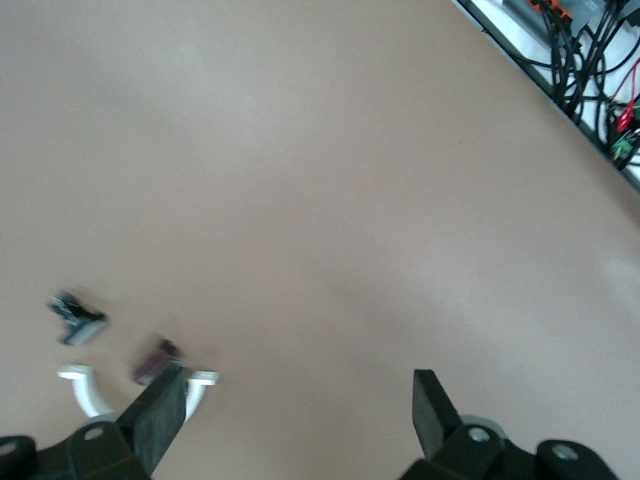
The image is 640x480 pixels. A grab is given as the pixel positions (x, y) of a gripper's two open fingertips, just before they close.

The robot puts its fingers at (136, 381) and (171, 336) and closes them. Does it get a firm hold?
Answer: Yes

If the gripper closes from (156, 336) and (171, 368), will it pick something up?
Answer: Yes

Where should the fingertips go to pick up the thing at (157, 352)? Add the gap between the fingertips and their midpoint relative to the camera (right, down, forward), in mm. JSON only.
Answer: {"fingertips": [[142, 349], [165, 369]], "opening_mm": 41, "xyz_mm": [-230, 157, 526]}

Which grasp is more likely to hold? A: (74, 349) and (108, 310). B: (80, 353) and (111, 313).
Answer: A

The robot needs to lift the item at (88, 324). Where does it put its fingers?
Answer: [[64, 348], [91, 296]]

